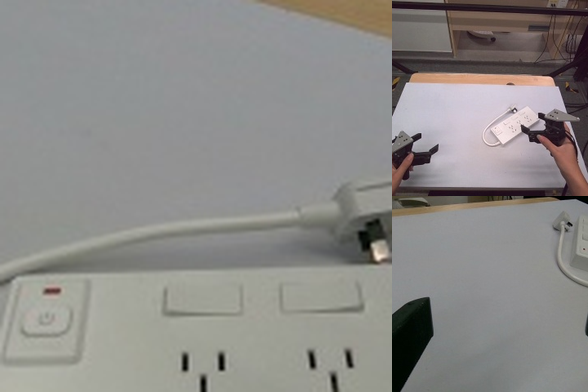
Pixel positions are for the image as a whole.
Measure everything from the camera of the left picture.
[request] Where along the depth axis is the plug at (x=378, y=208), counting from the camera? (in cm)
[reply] 27.1
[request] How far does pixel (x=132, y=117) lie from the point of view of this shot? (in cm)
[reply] 37.6
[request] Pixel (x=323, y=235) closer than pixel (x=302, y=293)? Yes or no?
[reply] no
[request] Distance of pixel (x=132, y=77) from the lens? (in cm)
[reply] 40.5
